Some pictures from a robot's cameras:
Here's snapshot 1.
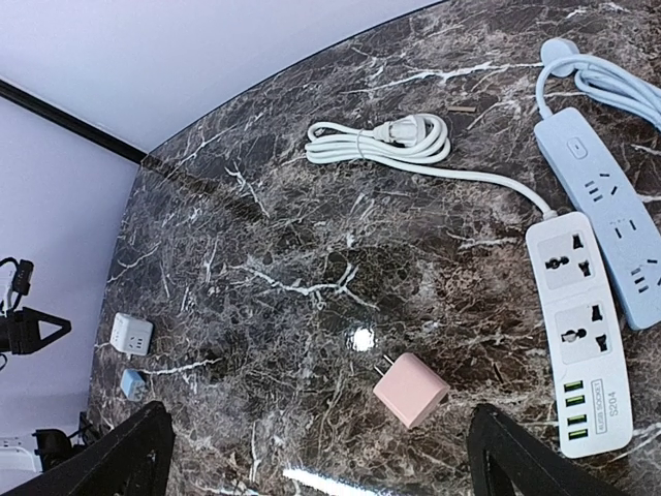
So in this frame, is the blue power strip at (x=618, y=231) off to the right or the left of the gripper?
right
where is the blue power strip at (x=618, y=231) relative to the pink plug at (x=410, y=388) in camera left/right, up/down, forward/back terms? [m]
right 0.132, up 0.114, back 0.062
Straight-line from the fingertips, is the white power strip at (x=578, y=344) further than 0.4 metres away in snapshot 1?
No.
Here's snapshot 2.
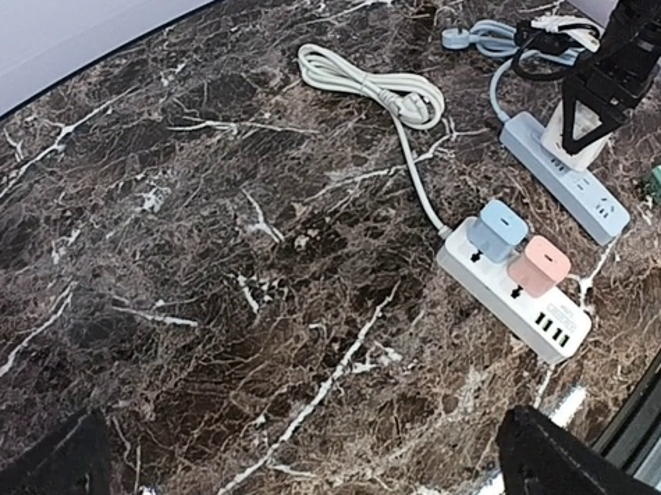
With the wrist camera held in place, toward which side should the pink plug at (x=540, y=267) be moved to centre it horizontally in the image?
left
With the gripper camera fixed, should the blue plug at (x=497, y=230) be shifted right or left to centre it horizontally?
left
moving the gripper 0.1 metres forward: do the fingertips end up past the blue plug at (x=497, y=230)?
No.
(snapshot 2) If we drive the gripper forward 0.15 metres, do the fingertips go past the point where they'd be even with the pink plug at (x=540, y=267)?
No.
